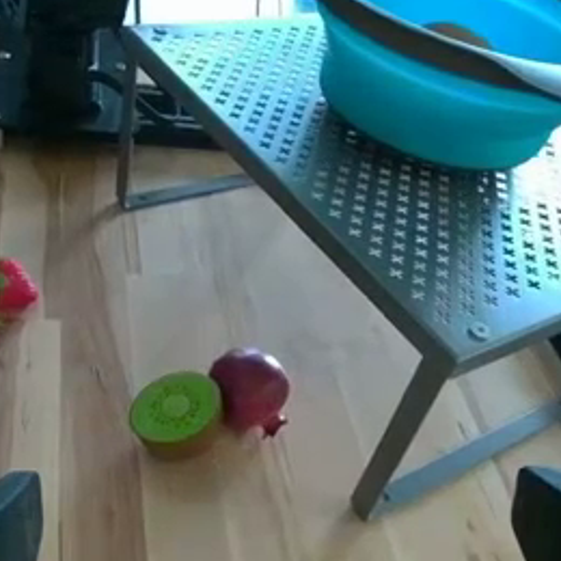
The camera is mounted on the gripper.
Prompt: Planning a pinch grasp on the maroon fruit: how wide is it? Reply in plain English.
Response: It measures about 4.0 cm.

